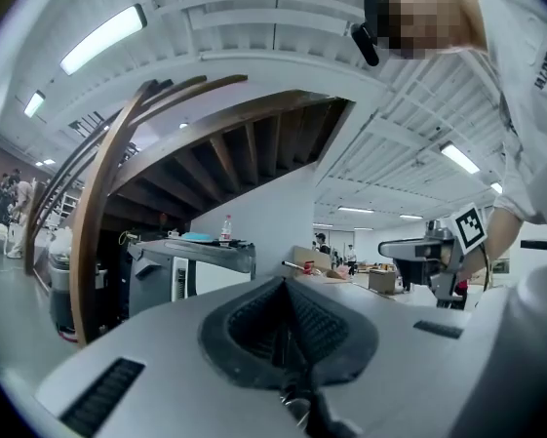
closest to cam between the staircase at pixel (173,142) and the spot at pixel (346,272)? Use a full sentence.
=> Checking the staircase at pixel (173,142) against the spot at pixel (346,272), the one with less depth is the staircase at pixel (173,142).
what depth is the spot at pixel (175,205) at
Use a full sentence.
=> Looking through the camera, the spot at pixel (175,205) is about 1.56 metres away.
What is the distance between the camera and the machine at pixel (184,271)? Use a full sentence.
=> The machine at pixel (184,271) appears at a camera distance of 0.62 metres.
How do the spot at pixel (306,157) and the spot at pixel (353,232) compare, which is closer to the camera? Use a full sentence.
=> Looking at the spot at pixel (306,157) and the spot at pixel (353,232), the camera sits closer to the spot at pixel (306,157).
